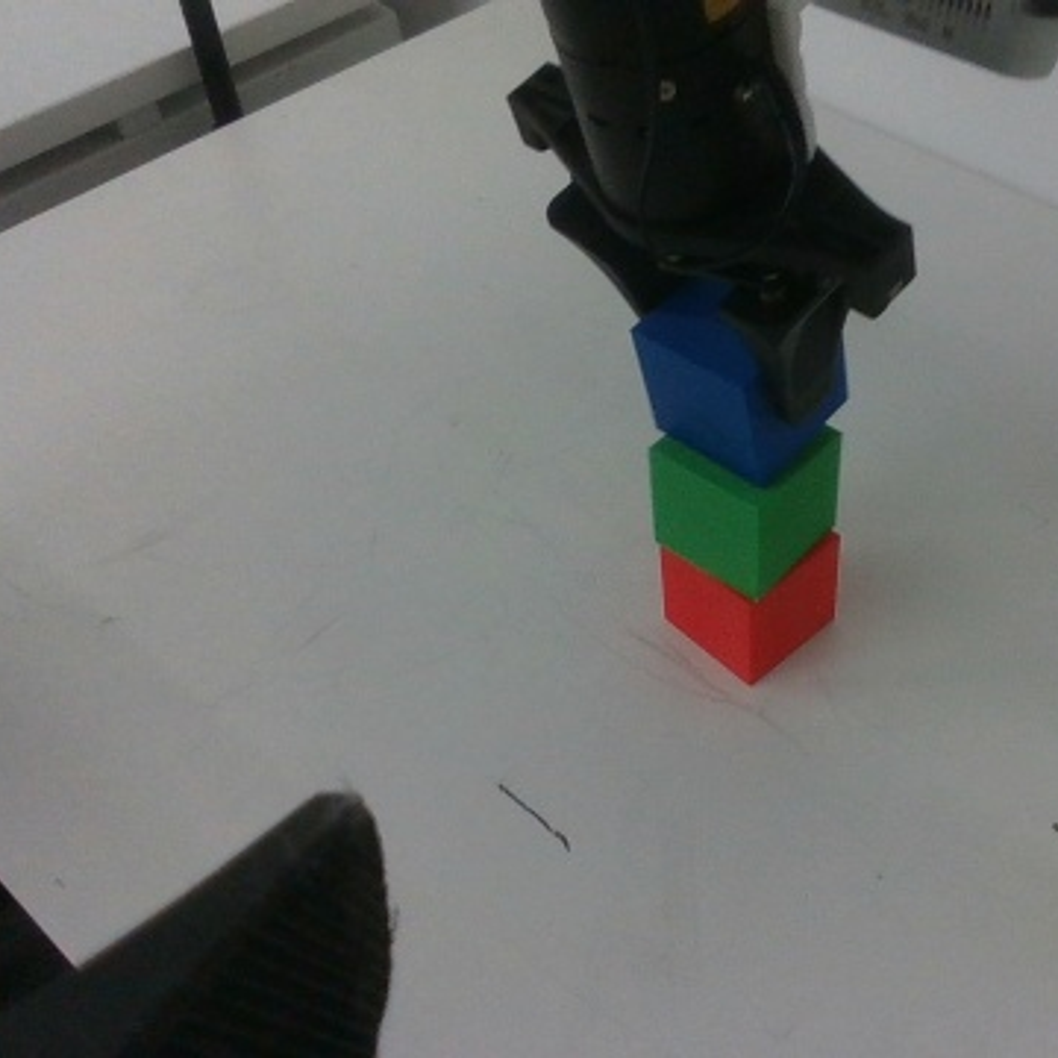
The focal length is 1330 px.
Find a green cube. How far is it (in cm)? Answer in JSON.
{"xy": [736, 527], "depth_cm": 46.2}
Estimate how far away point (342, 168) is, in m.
0.755
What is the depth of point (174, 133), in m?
0.889
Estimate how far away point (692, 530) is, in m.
0.482
